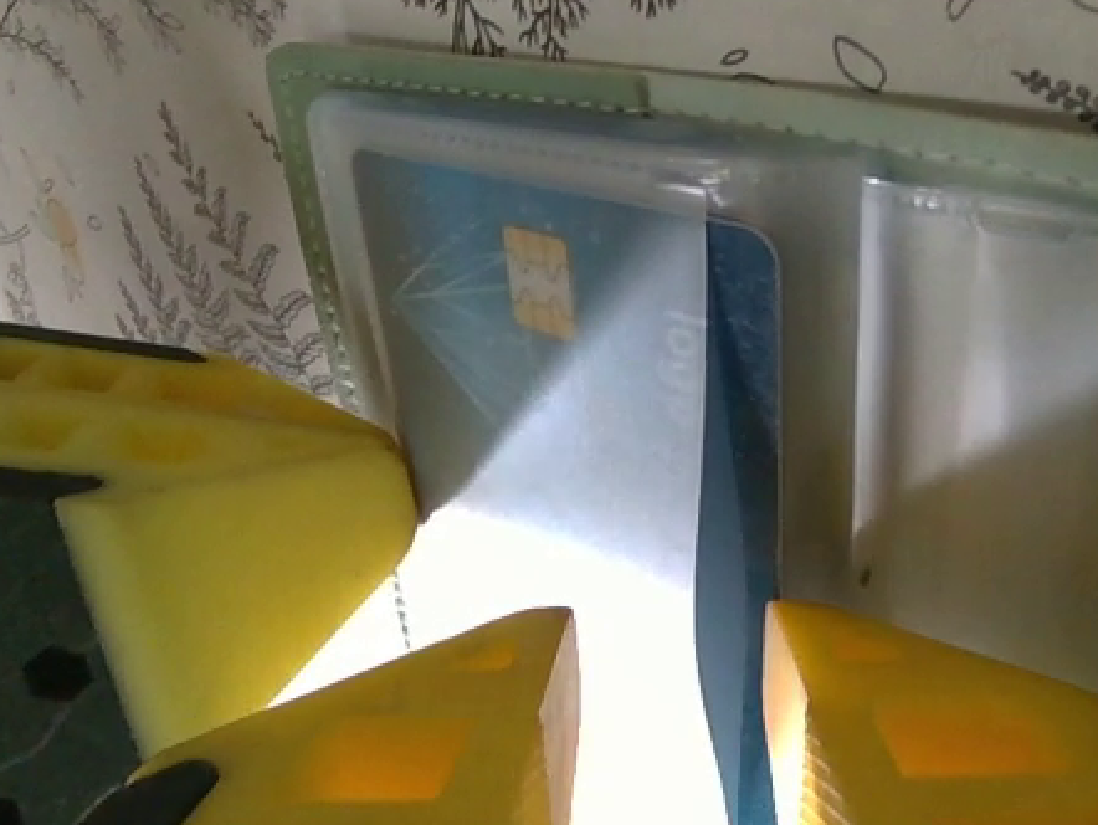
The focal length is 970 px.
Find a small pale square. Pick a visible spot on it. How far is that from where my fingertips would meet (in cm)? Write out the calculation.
Where the fingertips would meet: at (673, 649), depth: about 9.3 cm
Small pale square: at (535, 257), depth: about 9.4 cm
Ahead = object depth - fingertip depth = 9.4 - 9.3 = 0.1 cm
Right of the fingertips: about -1.3 cm
Down from the fingertips: about -3.8 cm
Distance = sqrt(ahead^2 + right^2 + down^2) = sqrt(0.1^2 + (-1.3)^2 + (-3.8)^2) = 4.0 cm
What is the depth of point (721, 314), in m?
0.082
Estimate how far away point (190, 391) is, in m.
0.129
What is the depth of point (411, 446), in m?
0.123
